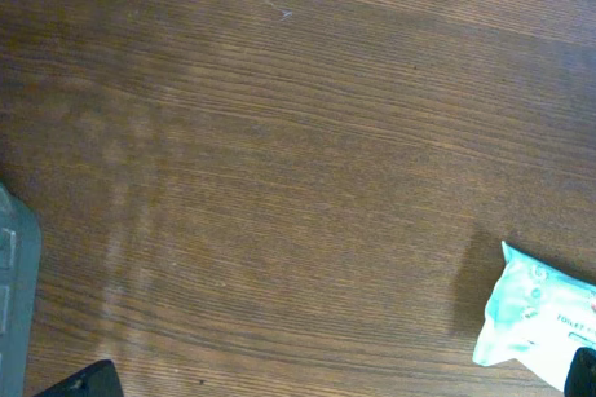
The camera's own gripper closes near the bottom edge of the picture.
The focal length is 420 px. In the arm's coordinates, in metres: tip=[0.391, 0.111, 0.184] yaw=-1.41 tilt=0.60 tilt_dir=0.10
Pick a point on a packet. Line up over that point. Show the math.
Packet: at (553, 314)
Where the gripper would land: (319, 324)
Gap right in the image ≈ 0.146 m
Gap up in the image ≈ 0.009 m
Image right, in the arm's axes = (cos(yaw), sin(yaw)) = (cos(-1.41), sin(-1.41)) = (0.160, -0.987)
Image up, in the arm's axes = (-sin(yaw), cos(yaw)) = (0.987, 0.160)
Move = gap right × image right + gap up × image up = 0.146 × (0.160, -0.987) + 0.009 × (0.987, 0.160) = (0.032, -0.143) m
Goal = tip + move = (0.391, 0.111) + (0.032, -0.143) = (0.423, -0.032) m
Length of the move = √(0.032² + (-0.143)²) = 0.147 m
Lined up to begin with (within 0.02 m)? 0.147 ≥ 0.02, so no
